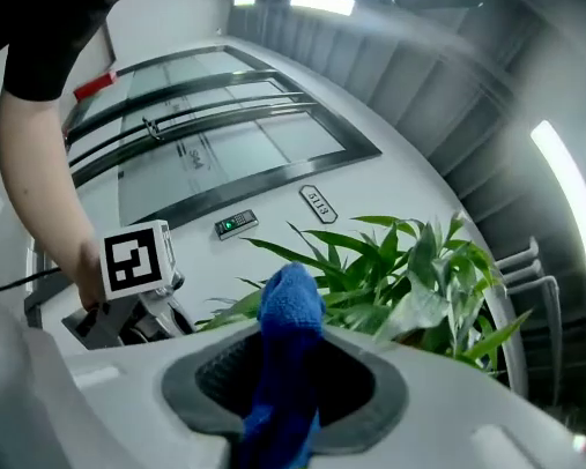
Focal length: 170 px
[request] distance between pixel x=261, y=161 and pixel x=321, y=120 (inches)? No need to be exact. Use a full sentence.
[reply] The Euclidean distance from pixel x=261, y=161 to pixel x=321, y=120 measures 33 inches.
[request] depth from camera for pixel x=430, y=164
Answer in inches. No need to be exact. Use a full sentence.
[reply] From the look of it, pixel x=430, y=164 is 59 inches from the camera.
[request] What distance is pixel x=423, y=229 from the camera at (inches)? No need to be exact. Use a full sentence.
[reply] The camera's distance to pixel x=423, y=229 comes out to 12 inches.
[request] Which of these two is further from the camera: pixel x=261, y=161, pixel x=321, y=120? Use a full sentence.
[reply] From the camera's viewpoint, the farther of pixel x=261, y=161 and pixel x=321, y=120 is pixel x=321, y=120.
